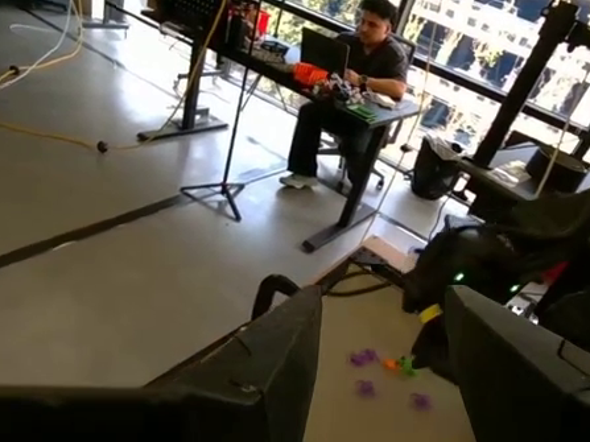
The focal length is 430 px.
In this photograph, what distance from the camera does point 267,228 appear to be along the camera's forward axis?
234.9 centimetres

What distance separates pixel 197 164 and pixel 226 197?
1.281 feet

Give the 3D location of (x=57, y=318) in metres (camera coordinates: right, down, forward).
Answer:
(-0.829, 0.344, 1.557)

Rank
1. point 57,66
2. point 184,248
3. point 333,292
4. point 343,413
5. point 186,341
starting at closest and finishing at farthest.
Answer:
point 343,413 → point 333,292 → point 186,341 → point 184,248 → point 57,66

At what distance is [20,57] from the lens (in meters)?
3.31

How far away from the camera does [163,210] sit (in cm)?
224.3

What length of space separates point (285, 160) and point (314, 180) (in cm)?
37.8

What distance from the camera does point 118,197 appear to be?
2.25m

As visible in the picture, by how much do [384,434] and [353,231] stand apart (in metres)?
2.05

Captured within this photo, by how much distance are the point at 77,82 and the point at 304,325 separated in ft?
12.00

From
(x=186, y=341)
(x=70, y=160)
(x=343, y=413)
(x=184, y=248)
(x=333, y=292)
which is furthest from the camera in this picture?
(x=70, y=160)

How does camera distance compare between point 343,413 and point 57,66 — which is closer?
point 343,413

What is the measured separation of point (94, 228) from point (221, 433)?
2.14m

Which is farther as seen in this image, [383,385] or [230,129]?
[230,129]

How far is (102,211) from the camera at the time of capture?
2110mm

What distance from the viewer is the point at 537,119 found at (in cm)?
294.3

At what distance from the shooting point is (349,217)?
2.55 meters

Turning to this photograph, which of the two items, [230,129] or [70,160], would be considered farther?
[230,129]

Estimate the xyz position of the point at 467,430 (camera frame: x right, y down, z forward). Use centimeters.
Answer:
(23.2, 28.2, 54.8)

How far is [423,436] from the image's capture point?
524 mm

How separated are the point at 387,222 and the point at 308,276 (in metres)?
0.87

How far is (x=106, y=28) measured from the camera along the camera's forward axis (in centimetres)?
431.2

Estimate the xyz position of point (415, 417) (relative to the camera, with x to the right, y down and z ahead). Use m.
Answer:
(0.158, 0.259, 0.544)
